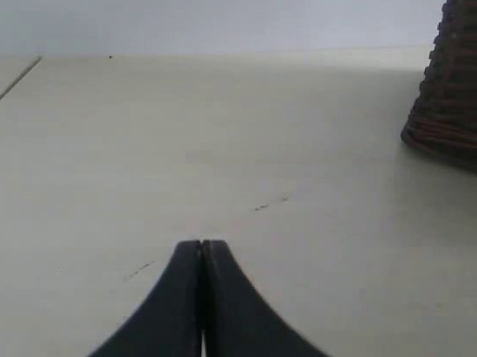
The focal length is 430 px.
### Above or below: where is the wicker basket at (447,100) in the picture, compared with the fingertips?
above

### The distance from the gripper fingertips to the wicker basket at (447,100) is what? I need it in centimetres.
37 centimeters

